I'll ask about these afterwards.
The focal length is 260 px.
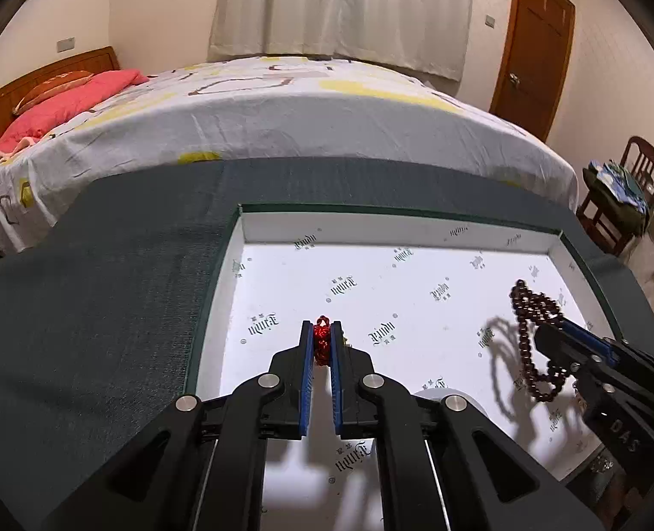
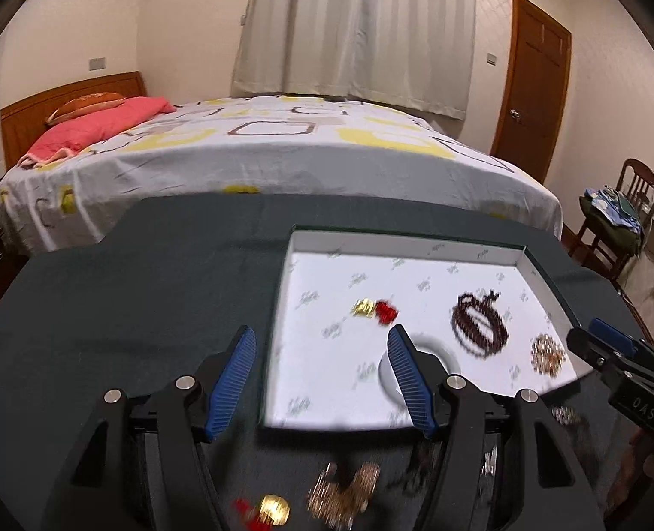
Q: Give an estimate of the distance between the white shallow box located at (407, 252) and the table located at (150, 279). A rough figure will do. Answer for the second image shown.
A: 30 centimetres
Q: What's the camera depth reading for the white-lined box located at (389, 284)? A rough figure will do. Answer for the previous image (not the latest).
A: 18 centimetres
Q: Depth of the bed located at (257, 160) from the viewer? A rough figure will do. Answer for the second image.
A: 47 centimetres
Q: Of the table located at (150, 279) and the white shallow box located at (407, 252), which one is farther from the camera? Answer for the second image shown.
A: The white shallow box
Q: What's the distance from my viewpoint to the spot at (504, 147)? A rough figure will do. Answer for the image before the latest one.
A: 37 centimetres
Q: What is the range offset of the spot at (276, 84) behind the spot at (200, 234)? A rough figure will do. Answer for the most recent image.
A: 114 centimetres
